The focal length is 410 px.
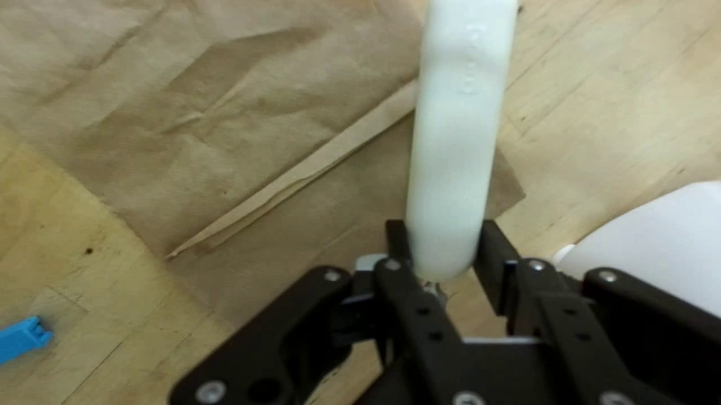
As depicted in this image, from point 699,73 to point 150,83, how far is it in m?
0.25

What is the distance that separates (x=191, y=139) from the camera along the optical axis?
0.19 m

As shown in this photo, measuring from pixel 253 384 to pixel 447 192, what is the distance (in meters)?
0.09

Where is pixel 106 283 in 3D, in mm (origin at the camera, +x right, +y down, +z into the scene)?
(-132, 41, 213)

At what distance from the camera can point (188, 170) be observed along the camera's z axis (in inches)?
7.57

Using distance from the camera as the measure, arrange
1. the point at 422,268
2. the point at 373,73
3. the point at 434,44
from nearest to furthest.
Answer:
the point at 434,44
the point at 422,268
the point at 373,73

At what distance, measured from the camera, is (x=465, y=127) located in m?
0.14

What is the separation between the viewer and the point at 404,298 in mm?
102

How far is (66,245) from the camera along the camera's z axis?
0.20 m

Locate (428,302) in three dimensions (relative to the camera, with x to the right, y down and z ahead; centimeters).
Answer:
(1.6, 2.4, 10.0)

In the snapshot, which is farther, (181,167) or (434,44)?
(181,167)

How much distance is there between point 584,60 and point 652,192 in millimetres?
83

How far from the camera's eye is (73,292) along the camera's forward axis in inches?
8.40

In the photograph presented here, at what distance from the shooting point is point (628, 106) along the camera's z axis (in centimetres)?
19.8

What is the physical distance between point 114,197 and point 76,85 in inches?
2.03

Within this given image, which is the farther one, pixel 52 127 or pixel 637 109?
pixel 637 109

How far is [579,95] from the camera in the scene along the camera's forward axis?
19.5cm
